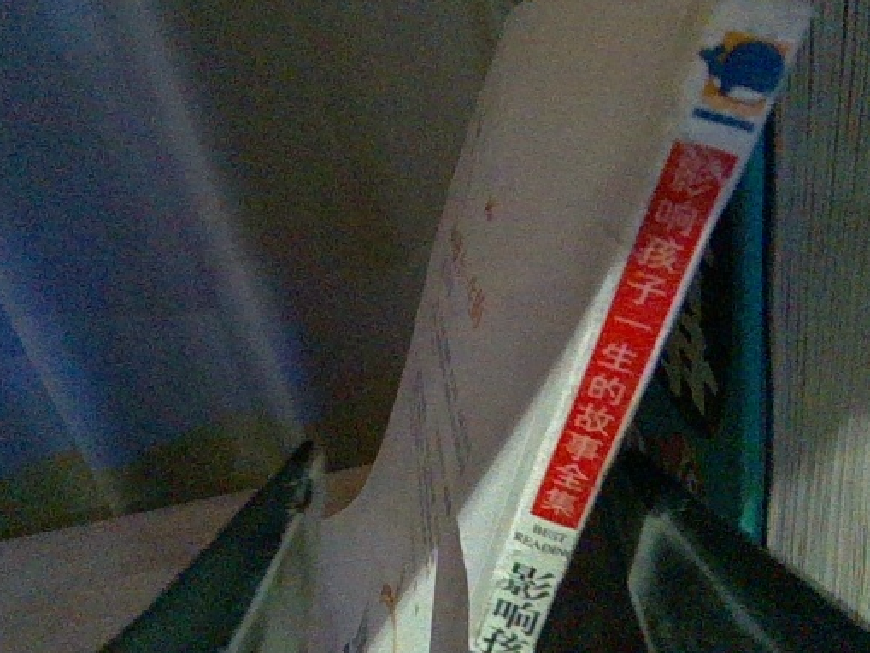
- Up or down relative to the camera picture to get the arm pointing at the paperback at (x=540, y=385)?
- Nudge it up.
